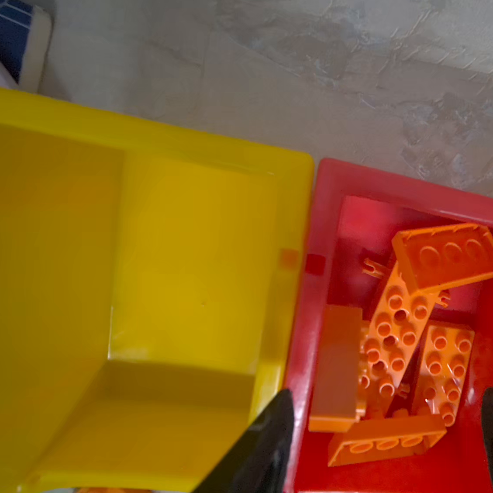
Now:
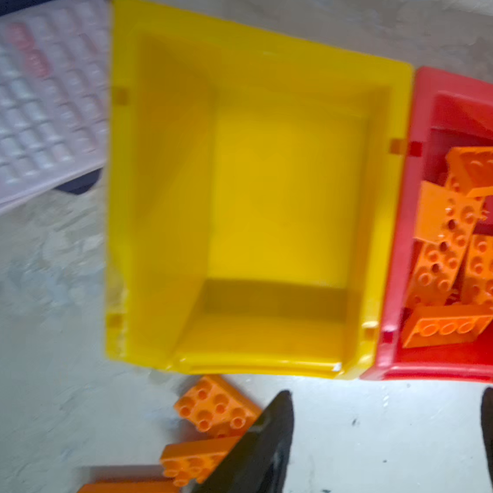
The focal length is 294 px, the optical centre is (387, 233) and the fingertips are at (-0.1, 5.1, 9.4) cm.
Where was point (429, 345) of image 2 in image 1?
[364, 461]
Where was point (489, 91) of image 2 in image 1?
[419, 187]
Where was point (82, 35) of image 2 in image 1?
out of view
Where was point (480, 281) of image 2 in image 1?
[438, 381]
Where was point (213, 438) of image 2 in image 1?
out of view
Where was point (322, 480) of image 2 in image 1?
out of view
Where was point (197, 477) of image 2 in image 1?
out of view
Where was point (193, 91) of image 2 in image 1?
[86, 165]
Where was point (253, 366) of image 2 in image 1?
[135, 484]
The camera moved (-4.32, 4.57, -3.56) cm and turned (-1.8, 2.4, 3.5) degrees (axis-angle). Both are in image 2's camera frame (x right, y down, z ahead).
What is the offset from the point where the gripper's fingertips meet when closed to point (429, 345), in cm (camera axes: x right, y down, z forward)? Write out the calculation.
Match in image 1: (364, 461)
Lens distortion: small
With the camera's turn undone = (364, 461) rotated by (1.8, -2.4, -3.5) degrees = (366, 449)
Parallax in y = 449 - 345 = 104 px
Pixels from centre = 449 - 233 = 216 px
Depth = (focal length × move down - pixels from centre × move ahead) / parallax = (294 × 4.57 - 216 × (-3.56)) / 104 = (1343.58 - (-768.96)) / 104 = 2112.54 / 104 = 20.3 cm
Right of the camera ≈ 2.9 cm
Down from the camera ≈ 7.2 cm
From the fingertips = (right, down, depth) - fingertips = (2.9, 7.2, 20.3) - (-0.1, 5.1, 9.4) = (3.0, 2.1, 10.9) cm
Is that point where the fingertips would close? no
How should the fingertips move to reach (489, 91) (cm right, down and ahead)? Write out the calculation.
Match in image 1: (419, 187)
Lens distortion: small
With the camera's turn undone = (419, 187) rotated by (1.8, -2.4, -3.5) degrees = (404, 176)
Parallax in x = 404 - 489 = -85 px
Pixels from centre = 404 - 387 = 17 px
Depth = (focal length × move right - pixels from centre × move ahead) / parallax = (294 × (-4.32) - 17 × (-3.56)) / (-85) = (-1270.08 - (-60.52)) / (-85) = -1209.56 / (-85) = 14.2 cm
Right of the camera ≈ 4.9 cm
Down from the camera ≈ -6.4 cm
From the fingertips = (right, down, depth) - fingertips = (4.9, -6.4, 14.2) - (-0.1, 5.1, 9.4) = (5.0, -11.5, 4.8) cm
Is that point where the fingertips would close? no
